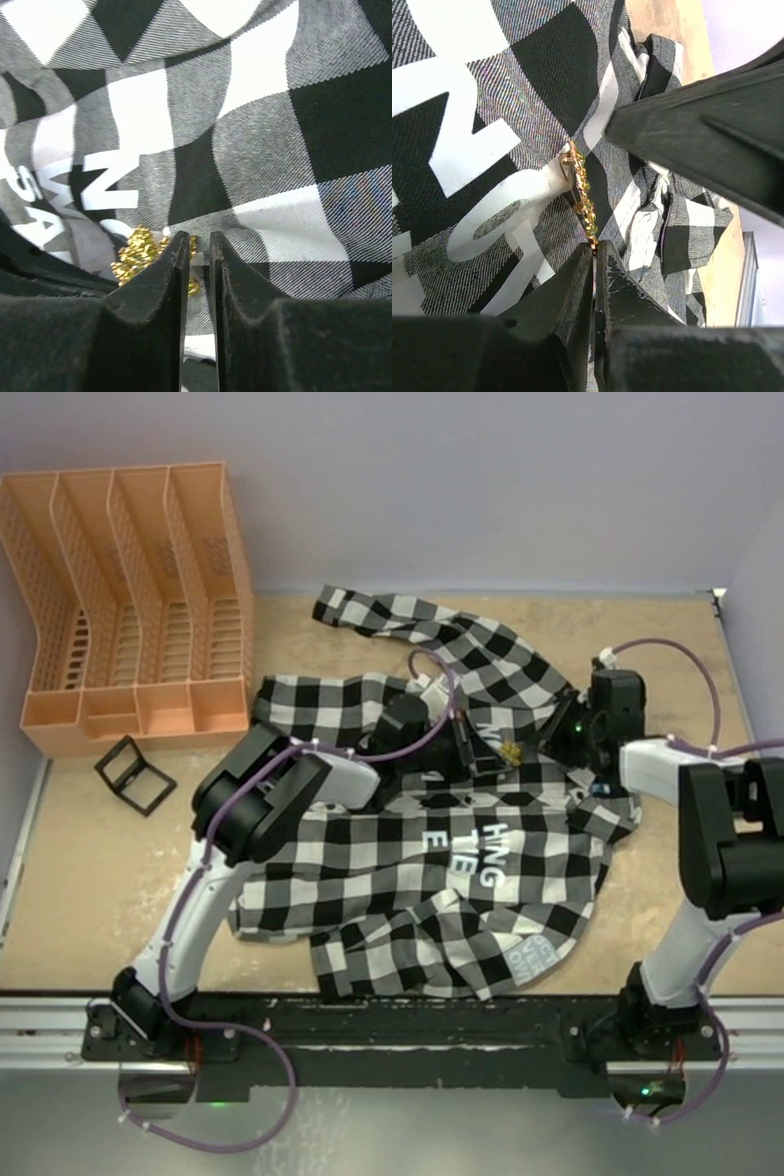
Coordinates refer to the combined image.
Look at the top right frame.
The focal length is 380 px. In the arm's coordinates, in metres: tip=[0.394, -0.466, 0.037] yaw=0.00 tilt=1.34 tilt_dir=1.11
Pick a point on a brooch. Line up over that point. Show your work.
Brooch: at (581, 189)
Going straight down, the gripper lands at: (554, 250)
Gap right in the image ≈ -0.006 m, after correcting for the viewing angle (in raw pixels, the point is right of the landing spot)
Gap up in the image ≈ 0.023 m
Image right, in the arm's axes = (cos(yaw), sin(yaw)) = (cos(0.00), sin(0.00)) = (1.000, 0.000)
Image up, in the arm's axes = (-sin(yaw), cos(yaw)) = (0.000, 1.000)
Move = gap right × image right + gap up × image up = -0.006 × (1.000, 0.000) + 0.023 × (0.000, 1.000) = (-0.006, 0.023) m
New position = tip + move = (0.394, -0.466) + (-0.006, 0.023) = (0.388, -0.443) m
Distance to move = √((-0.006)² + 0.023²) = 0.024 m
Lined up already (within 0.02 m)? 0.024 ≥ 0.02, so no
